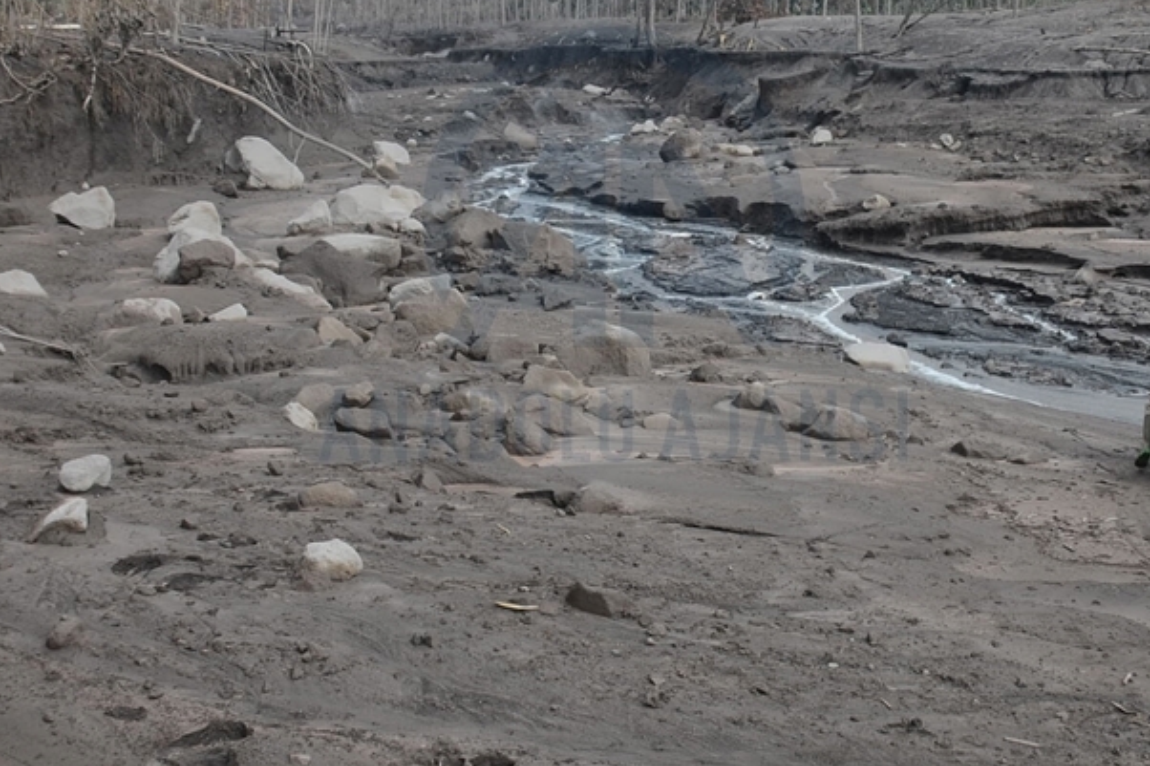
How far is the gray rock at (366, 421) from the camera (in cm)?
676.6
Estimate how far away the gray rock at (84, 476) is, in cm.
513.9
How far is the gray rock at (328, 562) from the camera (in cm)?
443.8
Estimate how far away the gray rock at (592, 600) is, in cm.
448.4
